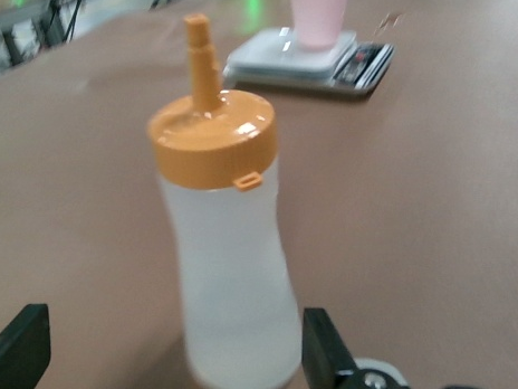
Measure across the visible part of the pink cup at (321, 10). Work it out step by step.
True span ≈ 6.4 cm
Endpoints: (293, 10), (344, 10)
Span in pixels = 344 − 293 = 51 px
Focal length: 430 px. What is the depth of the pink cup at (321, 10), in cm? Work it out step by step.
Distance = focal length × true span / span in pixels = 430 × 6.4 / 51 = 54.0 cm
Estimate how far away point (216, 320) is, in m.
0.216
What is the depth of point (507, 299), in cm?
26.4
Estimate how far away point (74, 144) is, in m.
0.515
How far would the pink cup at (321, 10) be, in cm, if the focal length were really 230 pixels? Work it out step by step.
Distance = focal length × true span / span in pixels = 230 × 6.4 / 51 = 28.9 cm
